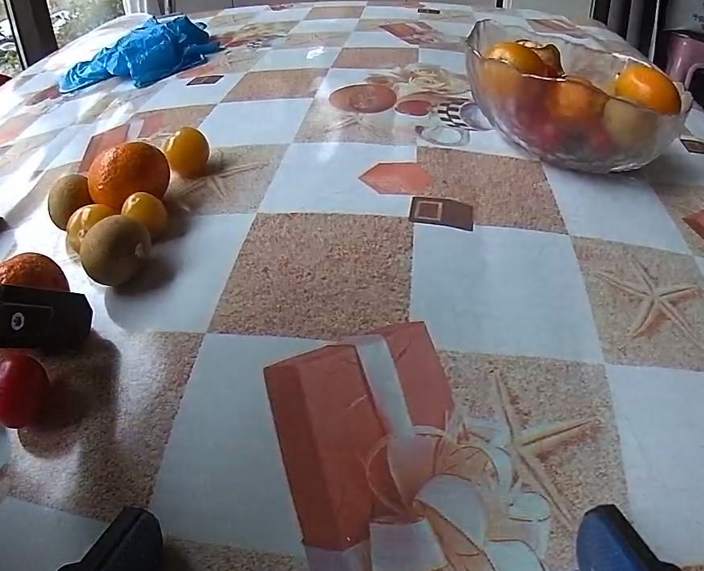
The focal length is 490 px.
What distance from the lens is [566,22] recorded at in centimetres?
51.0

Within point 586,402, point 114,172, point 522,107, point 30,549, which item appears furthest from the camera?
point 522,107

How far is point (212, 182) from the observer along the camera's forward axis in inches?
8.84

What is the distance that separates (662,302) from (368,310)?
4.38 inches

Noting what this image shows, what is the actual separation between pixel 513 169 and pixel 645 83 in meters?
0.09

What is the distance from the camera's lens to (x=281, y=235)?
189 millimetres

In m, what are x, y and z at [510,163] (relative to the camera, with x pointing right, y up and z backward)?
(0.078, 0.063, -0.234)

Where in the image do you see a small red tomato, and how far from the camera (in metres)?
[18,388], 0.122 metres

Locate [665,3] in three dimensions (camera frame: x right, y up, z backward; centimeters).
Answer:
(94.1, 94.0, -112.4)

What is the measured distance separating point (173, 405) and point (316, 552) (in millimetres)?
61

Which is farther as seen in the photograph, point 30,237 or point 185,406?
point 30,237

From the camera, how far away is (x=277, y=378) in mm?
139

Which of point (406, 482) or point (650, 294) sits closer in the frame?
point (406, 482)

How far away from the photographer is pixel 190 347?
0.15 metres

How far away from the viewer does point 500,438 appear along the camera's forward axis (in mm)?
123

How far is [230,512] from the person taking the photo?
0.359 ft

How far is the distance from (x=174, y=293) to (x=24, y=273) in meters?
0.06

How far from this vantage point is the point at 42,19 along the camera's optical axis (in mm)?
1076
